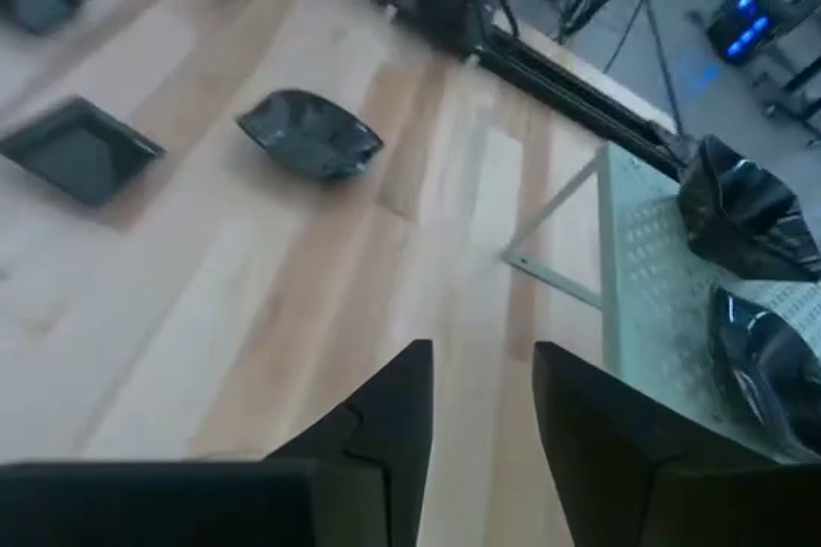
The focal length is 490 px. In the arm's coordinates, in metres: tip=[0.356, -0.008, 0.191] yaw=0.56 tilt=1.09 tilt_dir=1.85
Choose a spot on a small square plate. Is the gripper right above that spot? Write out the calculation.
Small square plate: at (79, 149)
Spot straight below the gripper: (274, 525)
Gap right in the image ≈ -0.159 m
Gap up in the image ≈ 0.189 m
Image right, in the arm's axes = (cos(yaw), sin(yaw)) = (cos(0.56), sin(0.56)) = (0.847, 0.531)
Image up, in the arm's axes = (-sin(yaw), cos(yaw)) = (-0.531, 0.847)
Move = gap right × image right + gap up × image up = -0.159 × (0.847, 0.531) + 0.189 × (-0.531, 0.847) = (-0.235, 0.076) m
New position = tip + move = (0.356, -0.008) + (-0.235, 0.076) = (0.121, 0.068) m
Length of the move = √((-0.235)² + 0.076²) = 0.247 m
Lined up (within 0.02 m)? 0.247 ≥ 0.02, so no
